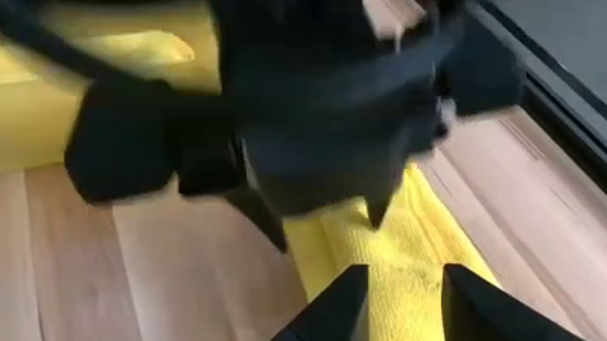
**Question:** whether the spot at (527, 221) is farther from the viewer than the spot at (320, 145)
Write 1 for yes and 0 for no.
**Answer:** 1

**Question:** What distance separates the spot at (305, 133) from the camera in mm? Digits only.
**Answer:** 130

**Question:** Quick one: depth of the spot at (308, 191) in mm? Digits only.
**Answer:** 143

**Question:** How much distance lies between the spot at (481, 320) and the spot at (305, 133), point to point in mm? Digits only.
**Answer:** 70

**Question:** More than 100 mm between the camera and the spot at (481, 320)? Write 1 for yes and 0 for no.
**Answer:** 0

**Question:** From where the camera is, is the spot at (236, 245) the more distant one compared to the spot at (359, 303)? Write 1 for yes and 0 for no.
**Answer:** 1

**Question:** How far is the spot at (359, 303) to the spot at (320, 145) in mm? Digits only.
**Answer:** 59

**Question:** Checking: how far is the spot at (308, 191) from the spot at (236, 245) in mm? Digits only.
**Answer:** 166

